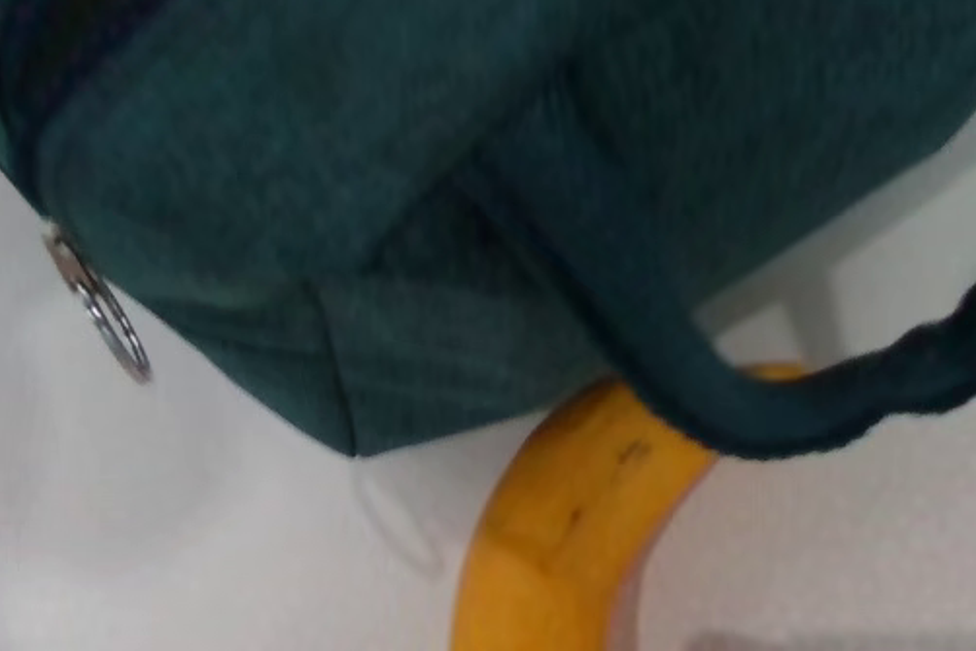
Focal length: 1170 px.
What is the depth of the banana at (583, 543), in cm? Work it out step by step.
Actual size ≈ 3.7 cm
Opposite edges: (494, 492), (634, 572)
Apparent size = √((634 − 494)² + (572 − 492)²) = 161 px
Depth = focal length × actual size / apparent size = 1170 × 3.7 / 161 = 26.9 cm
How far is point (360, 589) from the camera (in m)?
0.303
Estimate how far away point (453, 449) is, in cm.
31.2
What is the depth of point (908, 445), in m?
0.298
